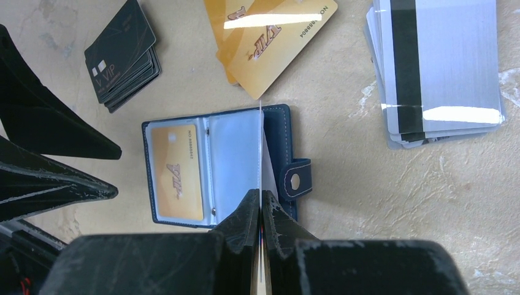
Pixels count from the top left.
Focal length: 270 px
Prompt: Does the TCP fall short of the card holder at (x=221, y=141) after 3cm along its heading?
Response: yes

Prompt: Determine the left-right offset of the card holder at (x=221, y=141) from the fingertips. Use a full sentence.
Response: Laterally, the card holder at (x=221, y=141) lies away from the gripper tips by 3.4cm left.

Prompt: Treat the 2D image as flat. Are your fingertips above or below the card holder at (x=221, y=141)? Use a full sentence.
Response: In the 2D image, the fingertips are below the card holder at (x=221, y=141).

